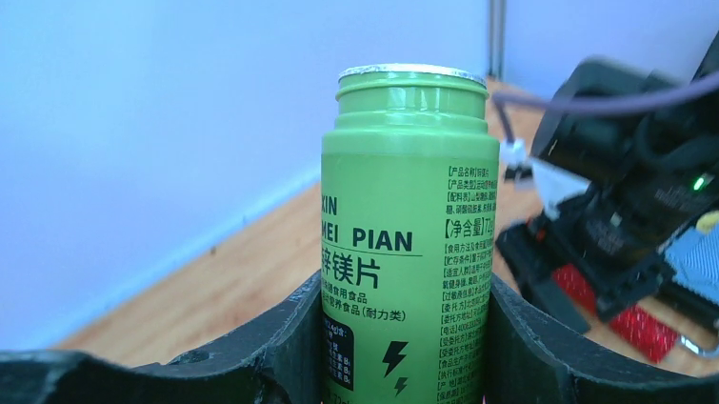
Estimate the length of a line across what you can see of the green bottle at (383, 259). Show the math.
Actual size ≈ 4.5 cm
Opposite edges: (322, 259), (491, 259)
Apparent size = 491 − 322 = 169 px
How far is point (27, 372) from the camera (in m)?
0.034
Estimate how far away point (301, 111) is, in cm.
66.2
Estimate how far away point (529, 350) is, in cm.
8.5
